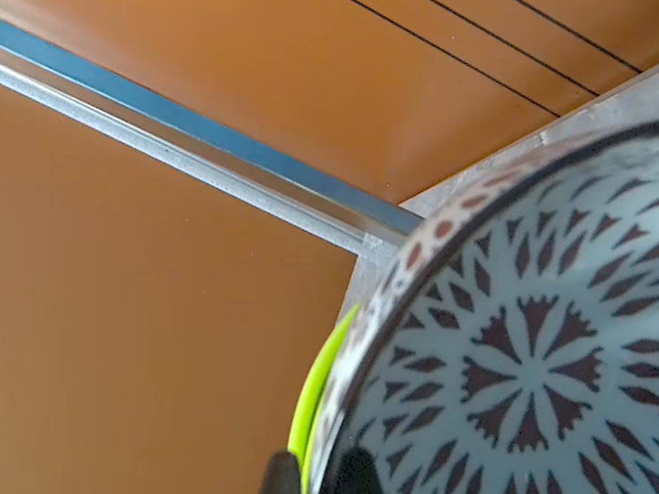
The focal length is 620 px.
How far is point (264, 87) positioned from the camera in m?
0.540

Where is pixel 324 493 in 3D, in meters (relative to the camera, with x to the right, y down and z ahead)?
(-0.001, 0.029, 0.086)

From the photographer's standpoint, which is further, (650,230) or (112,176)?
(112,176)

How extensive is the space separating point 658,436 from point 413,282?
8.4 cm

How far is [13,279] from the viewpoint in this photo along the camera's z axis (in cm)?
63.3

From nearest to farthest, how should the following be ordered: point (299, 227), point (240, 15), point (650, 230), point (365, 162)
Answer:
point (650, 230), point (240, 15), point (365, 162), point (299, 227)

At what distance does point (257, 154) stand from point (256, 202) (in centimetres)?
48.6

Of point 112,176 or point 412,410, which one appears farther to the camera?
point 112,176

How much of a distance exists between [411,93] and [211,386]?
14.73 inches

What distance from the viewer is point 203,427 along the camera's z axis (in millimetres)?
670

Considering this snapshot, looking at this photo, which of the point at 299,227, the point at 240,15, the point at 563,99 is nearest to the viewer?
the point at 563,99

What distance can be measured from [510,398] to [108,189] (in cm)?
61.0

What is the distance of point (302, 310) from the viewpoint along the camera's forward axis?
71.6 centimetres

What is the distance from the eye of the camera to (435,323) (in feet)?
0.394

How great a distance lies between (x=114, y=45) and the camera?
1.873ft

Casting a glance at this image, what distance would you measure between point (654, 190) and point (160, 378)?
61.1 cm

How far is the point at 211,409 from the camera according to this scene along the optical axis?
2.211 ft

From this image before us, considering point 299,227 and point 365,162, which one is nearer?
point 365,162

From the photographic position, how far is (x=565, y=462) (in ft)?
0.461

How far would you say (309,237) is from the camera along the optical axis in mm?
730

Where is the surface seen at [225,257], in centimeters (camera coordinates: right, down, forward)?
(-11.6, 0.7, 69.8)

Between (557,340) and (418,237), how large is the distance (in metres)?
0.055

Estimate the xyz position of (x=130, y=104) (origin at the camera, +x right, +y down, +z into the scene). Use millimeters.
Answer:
(-73, -50, 220)
